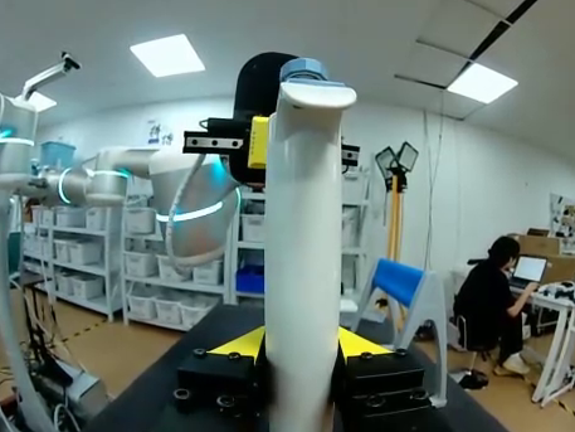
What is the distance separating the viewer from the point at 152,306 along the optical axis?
2233 mm

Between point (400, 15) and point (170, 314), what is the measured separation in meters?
3.129

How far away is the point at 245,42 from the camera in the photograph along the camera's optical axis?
1945 mm

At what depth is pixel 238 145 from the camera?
0.189 m

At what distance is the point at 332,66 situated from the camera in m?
2.244

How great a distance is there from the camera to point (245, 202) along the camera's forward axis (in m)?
2.603

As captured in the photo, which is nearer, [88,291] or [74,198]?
[74,198]

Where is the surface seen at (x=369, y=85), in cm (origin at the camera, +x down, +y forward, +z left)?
(-139.9, 247.9, -84.1)

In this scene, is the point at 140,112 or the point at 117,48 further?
the point at 140,112

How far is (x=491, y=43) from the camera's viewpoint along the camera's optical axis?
1.265 m

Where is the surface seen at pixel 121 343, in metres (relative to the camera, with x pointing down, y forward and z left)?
(1.094, 1.828, 1.503)

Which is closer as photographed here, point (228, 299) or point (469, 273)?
point (469, 273)

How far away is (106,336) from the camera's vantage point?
1.859m

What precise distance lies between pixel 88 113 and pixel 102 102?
57.7 cm

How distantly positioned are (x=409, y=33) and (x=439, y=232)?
212.0 cm

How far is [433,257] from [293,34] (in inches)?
104.48

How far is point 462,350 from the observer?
1.927 meters

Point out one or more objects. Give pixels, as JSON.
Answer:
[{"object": "white pipette", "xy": [303, 266]}]
